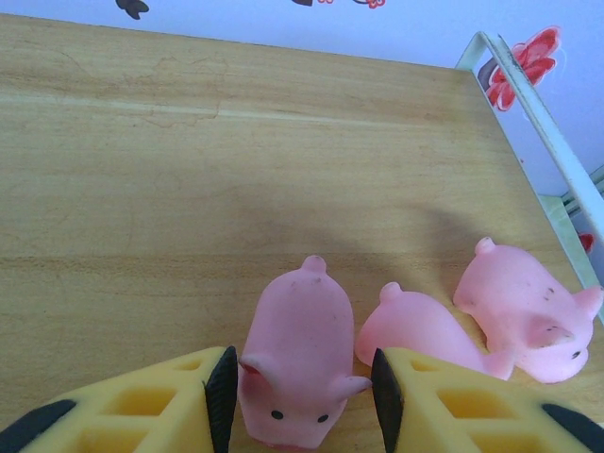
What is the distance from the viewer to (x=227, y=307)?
0.393 ft

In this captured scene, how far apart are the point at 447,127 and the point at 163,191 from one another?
0.142 m

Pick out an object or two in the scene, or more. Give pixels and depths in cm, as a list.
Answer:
- upright pig (299, 330): 9.2 cm

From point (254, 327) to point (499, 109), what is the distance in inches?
21.16

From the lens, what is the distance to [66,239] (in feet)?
0.394

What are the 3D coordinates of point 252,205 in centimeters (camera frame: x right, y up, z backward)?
(-1.9, 0.8, -14.2)

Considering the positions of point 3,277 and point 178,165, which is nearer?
point 3,277

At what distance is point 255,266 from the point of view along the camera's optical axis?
12.9cm

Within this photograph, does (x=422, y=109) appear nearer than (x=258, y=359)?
No

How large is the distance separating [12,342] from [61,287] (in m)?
0.018

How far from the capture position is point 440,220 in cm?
15.7

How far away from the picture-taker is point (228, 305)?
120 mm

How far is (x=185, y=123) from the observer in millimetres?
156

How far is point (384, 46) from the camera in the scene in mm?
428

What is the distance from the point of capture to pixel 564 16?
1.311 ft

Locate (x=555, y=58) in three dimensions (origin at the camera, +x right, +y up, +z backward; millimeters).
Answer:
(307, 203, -445)

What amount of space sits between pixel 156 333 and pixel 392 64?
0.603 feet

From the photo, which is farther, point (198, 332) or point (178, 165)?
point (178, 165)
